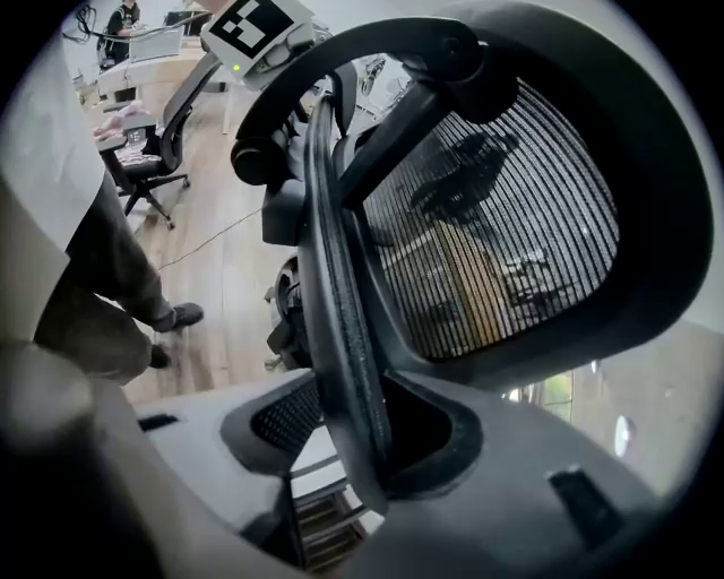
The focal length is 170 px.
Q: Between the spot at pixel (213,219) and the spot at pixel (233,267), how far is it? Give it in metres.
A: 0.369 m
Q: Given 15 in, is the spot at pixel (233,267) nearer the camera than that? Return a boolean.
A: False
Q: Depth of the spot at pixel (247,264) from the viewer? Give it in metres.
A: 0.916 m
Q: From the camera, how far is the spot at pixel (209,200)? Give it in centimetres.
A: 85.8 cm
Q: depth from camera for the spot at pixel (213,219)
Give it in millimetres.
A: 850 mm
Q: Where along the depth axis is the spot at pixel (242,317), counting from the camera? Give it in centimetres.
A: 82.2 cm
